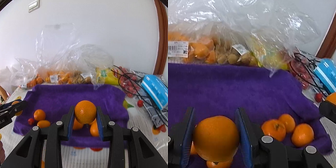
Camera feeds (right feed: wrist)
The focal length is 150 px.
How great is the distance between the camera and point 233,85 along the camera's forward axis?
1.041 feet

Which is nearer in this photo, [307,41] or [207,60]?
[307,41]

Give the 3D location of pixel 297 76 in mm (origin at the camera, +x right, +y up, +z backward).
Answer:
(136, 21, -425)

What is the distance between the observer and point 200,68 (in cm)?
27.3

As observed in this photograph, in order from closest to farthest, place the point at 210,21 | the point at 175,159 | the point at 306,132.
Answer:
the point at 175,159 < the point at 210,21 < the point at 306,132

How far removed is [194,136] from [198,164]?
4.35 inches

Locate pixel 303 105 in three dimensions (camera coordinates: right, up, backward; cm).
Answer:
(11.7, -4.9, -32.1)

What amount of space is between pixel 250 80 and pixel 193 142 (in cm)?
25.5

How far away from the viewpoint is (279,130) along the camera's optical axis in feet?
0.745

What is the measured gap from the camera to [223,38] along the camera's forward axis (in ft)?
1.114

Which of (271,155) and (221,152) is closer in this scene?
(271,155)

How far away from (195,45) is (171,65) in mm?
85

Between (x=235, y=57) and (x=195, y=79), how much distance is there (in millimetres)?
123

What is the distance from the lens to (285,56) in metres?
0.295

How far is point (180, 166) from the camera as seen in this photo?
5.9 cm

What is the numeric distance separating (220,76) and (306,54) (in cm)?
37.9

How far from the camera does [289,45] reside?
0.752ft

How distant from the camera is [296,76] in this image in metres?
0.424

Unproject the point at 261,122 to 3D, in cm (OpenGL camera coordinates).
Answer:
(1.9, -7.1, -27.3)

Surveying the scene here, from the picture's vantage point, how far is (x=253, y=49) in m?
0.361

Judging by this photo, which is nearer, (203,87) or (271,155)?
(271,155)

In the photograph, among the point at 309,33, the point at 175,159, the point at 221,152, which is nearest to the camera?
the point at 175,159

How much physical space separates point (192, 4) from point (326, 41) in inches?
26.50
